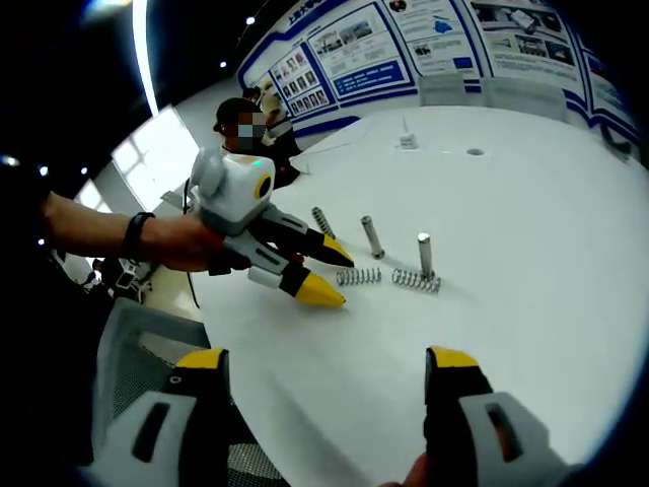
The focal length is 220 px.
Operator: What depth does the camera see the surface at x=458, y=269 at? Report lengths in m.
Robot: 0.196 m
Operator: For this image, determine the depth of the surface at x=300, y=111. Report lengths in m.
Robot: 2.982 m
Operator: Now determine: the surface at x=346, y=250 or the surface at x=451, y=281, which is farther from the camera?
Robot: the surface at x=346, y=250
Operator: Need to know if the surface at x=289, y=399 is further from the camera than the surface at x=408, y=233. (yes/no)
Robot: no
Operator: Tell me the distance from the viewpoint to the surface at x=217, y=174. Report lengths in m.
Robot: 0.151 m
